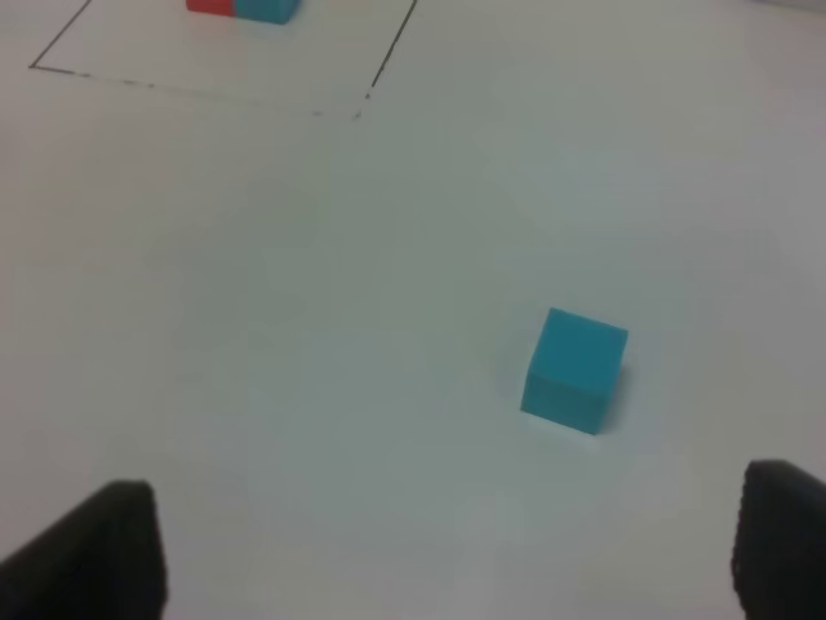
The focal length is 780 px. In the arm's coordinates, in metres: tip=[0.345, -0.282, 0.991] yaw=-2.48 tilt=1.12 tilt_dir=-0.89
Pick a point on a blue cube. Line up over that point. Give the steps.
Blue cube: at (573, 367)
Going straight down, the gripper lands: below the image
Gap right in the image ≈ 0.078 m
Gap up in the image ≈ 0.183 m
Image right, in the arm's axes = (cos(yaw), sin(yaw)) = (cos(-2.48), sin(-2.48)) = (-0.789, -0.614)
Image up, in the arm's axes = (-sin(yaw), cos(yaw)) = (0.614, -0.789)
Move = gap right × image right + gap up × image up = 0.078 × (-0.789, -0.614) + 0.183 × (0.614, -0.789) = (0.051, -0.192) m
Goal = tip + move = (0.345, -0.282) + (0.051, -0.192) = (0.396, -0.474) m
Length of the move = √(0.051² + (-0.192)²) = 0.199 m
Already lined up (within 0.02 m)? 0.199 ≥ 0.02, so no
